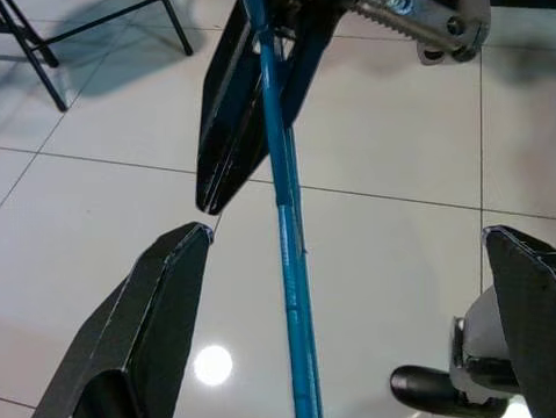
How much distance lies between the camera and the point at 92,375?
0.07m

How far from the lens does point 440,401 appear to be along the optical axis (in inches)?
30.52

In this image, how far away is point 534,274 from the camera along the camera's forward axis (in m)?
0.09

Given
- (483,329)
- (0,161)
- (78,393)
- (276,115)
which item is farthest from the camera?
(0,161)

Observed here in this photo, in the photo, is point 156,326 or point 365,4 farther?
point 365,4

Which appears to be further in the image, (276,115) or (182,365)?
(276,115)

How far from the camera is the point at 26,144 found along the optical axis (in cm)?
120.5

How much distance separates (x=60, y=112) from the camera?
1254 mm

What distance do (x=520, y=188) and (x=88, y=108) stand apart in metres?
1.06

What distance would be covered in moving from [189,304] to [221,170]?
0.07m

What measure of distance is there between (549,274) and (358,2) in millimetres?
103

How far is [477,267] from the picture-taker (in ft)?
2.92

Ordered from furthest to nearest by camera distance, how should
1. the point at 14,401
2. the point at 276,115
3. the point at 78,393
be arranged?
1. the point at 14,401
2. the point at 276,115
3. the point at 78,393

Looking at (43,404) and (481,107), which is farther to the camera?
(481,107)

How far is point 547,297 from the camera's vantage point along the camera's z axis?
0.08 m

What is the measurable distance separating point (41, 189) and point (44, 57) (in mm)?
445

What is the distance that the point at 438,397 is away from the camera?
30.61 inches

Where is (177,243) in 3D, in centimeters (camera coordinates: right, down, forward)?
(-1.9, 0.7, 9.4)

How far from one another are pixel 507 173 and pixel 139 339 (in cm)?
105.7

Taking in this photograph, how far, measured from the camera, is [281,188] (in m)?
0.13

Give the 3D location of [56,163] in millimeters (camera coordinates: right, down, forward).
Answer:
(-522, -110, 1153)

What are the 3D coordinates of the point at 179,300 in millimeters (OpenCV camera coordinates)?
(-18, 17, 90)
